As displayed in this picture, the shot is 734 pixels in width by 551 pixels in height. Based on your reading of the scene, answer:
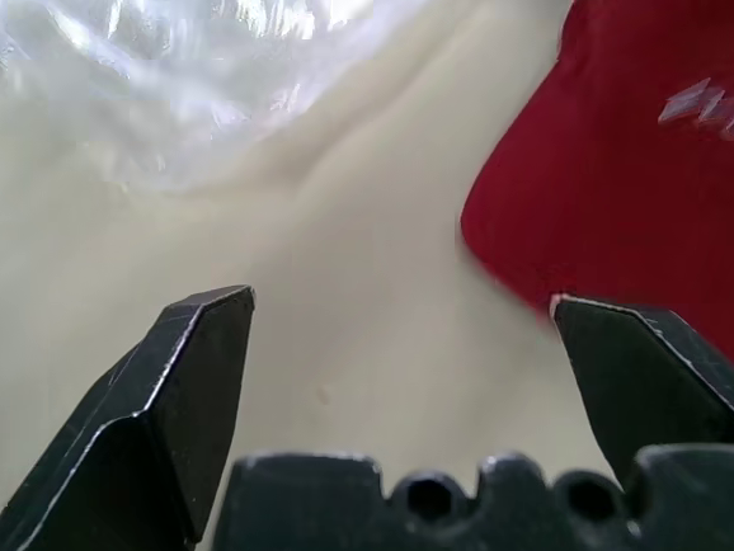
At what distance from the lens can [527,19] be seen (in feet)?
0.86

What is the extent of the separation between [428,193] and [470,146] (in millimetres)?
31

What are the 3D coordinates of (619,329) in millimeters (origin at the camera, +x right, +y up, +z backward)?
(40, -9, -79)

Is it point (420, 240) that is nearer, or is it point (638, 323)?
point (638, 323)

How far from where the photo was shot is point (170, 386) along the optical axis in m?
0.06

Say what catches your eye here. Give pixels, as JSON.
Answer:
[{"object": "bag", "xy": [196, 67]}, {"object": "cap", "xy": [680, 169]}]

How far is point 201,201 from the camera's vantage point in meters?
0.25

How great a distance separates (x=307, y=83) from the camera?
26.2cm

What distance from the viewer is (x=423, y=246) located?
0.711ft

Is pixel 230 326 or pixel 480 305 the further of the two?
pixel 480 305

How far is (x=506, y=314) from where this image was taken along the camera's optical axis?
19.7 cm

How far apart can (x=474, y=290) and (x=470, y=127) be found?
8.4 centimetres

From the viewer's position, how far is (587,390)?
9.0 cm

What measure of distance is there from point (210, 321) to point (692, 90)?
240mm

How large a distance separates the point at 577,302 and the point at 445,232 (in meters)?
0.13

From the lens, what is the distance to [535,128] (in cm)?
23.2

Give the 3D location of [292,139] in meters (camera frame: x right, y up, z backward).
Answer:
(-0.037, 0.068, -0.251)

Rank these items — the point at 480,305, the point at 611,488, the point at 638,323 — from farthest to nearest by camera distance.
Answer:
the point at 480,305, the point at 638,323, the point at 611,488
